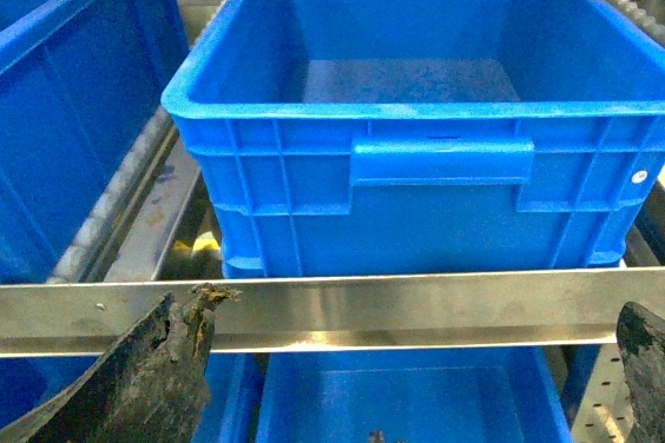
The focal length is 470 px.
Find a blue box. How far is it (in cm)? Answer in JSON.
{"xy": [480, 410], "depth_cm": 80.9}
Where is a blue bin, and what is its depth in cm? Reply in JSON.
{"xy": [386, 137], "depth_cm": 28.0}
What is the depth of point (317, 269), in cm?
36.2
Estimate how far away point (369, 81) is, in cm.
64.1
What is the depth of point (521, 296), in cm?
36.7
